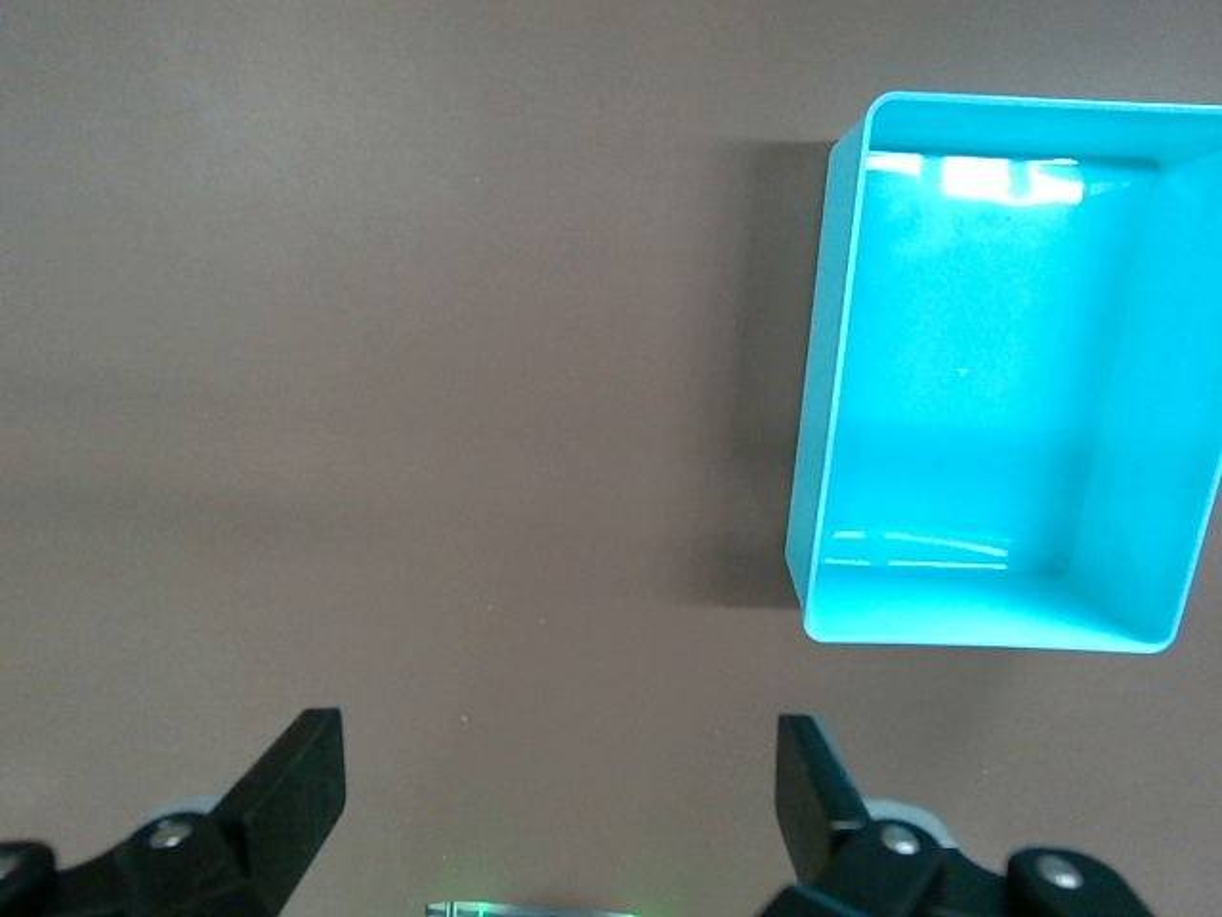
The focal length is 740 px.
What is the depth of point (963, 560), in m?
0.56
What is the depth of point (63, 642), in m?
0.58
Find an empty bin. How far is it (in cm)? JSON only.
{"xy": [823, 438], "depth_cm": 44.2}
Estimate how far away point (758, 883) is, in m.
0.64
